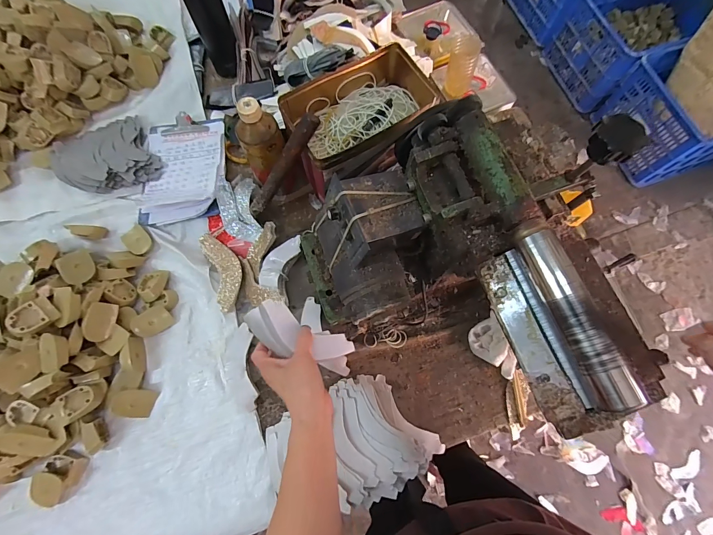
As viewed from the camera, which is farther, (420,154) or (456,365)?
(456,365)

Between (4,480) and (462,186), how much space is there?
0.721 metres

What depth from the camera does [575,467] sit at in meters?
1.114

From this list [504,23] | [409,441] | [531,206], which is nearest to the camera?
[531,206]

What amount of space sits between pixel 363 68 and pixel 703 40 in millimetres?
1427

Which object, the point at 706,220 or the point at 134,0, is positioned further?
the point at 706,220

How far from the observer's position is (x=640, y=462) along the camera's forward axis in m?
1.123

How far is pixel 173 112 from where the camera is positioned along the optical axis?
672 millimetres

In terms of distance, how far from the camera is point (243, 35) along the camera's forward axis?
25.74 inches

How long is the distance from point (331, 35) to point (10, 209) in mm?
667

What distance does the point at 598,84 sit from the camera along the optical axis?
4.528 ft

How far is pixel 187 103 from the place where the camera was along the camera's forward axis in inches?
26.81

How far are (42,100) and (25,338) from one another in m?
0.469

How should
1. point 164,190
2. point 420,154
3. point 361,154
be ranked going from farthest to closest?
point 164,190 > point 361,154 > point 420,154

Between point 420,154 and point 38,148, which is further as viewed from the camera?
point 38,148

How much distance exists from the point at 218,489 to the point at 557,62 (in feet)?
6.539

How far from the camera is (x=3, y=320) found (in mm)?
456

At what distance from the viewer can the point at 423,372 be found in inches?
20.60

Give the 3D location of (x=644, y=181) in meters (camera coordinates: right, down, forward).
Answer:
(1.193, -0.356, 1.363)

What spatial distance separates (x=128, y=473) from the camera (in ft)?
1.587

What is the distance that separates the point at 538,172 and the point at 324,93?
0.382m

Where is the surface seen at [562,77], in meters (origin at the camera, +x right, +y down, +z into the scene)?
(0.950, -0.878, 1.517)

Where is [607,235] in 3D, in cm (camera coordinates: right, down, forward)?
(103.3, -13.1, 135.2)
